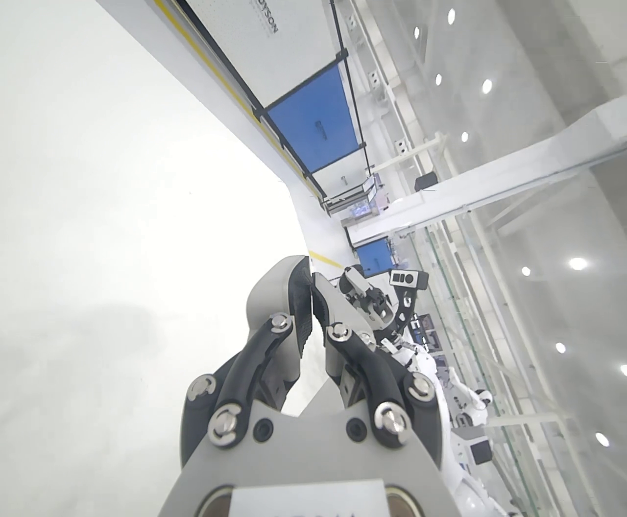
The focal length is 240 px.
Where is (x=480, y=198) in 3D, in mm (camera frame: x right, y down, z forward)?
(2396, -1041, 3077)

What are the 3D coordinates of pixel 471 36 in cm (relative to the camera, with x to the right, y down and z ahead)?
(246.3, -358.6, 318.2)

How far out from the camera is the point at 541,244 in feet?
11.331

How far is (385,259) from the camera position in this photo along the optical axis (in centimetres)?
397.2

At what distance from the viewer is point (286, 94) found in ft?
6.864

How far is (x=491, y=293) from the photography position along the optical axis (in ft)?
14.711

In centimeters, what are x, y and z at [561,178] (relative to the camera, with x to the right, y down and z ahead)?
(312.8, -117.1, 263.1)

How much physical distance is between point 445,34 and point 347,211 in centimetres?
334.9

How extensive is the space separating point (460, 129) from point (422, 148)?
0.659 m

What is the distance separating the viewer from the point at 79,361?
153mm

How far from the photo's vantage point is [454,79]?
379.3cm

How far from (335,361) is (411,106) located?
6215 mm

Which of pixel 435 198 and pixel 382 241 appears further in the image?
pixel 382 241

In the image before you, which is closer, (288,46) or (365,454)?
(365,454)

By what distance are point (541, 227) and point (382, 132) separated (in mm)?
3351

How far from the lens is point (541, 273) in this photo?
3.567 meters

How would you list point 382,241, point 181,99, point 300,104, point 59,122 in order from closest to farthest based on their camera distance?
point 59,122
point 181,99
point 300,104
point 382,241

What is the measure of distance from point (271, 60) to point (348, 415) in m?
2.462

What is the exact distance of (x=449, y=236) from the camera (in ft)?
15.684

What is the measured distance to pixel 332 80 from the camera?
208.6cm

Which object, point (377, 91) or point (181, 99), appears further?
point (377, 91)

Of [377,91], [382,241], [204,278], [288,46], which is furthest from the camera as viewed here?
[377,91]

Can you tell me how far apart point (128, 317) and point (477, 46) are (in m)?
5.267
